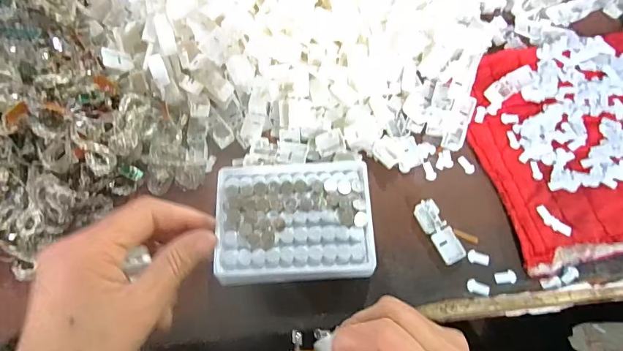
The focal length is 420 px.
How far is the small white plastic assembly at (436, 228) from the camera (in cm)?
36.8
